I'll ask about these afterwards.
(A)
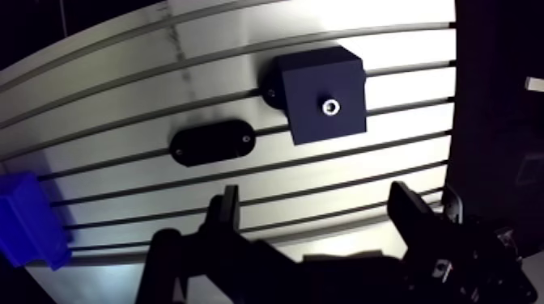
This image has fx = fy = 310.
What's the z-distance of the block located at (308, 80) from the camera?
26.6 centimetres
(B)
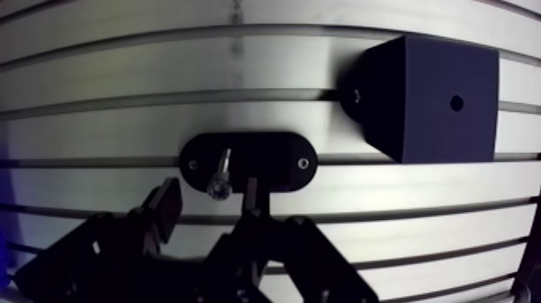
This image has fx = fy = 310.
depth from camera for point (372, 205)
24.8 centimetres
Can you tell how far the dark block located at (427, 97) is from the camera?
15.8 centimetres
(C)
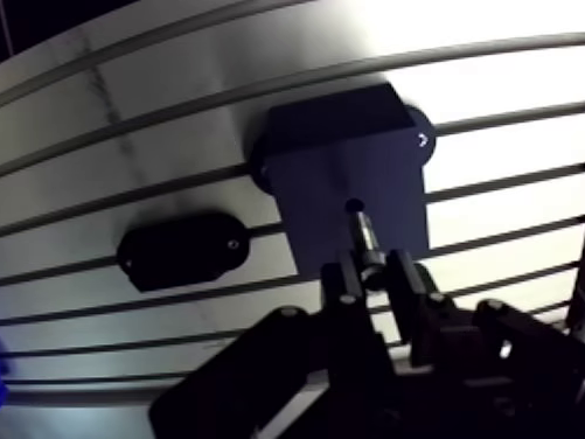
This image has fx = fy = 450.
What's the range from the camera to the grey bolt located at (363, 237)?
18.8 centimetres
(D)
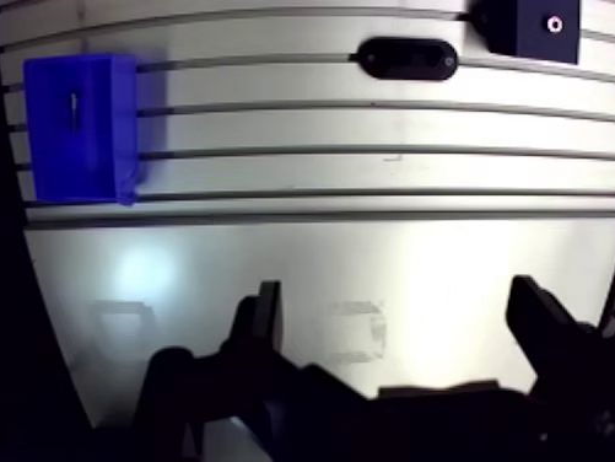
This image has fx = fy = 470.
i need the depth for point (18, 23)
43.3 centimetres
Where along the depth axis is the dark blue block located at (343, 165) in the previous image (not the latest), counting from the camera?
21.1 centimetres
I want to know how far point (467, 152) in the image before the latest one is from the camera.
28.2 centimetres
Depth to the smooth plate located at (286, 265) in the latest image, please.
55.2 centimetres
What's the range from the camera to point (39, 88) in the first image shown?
31.9 centimetres
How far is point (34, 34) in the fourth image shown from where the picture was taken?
43.9 centimetres
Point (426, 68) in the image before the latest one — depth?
25.1 centimetres
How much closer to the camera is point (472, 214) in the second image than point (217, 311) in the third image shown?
11.3 centimetres
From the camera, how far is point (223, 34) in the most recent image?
45.4 centimetres
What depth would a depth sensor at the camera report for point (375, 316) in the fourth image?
58.4 centimetres
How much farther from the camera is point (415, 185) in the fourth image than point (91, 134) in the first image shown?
16.3 centimetres
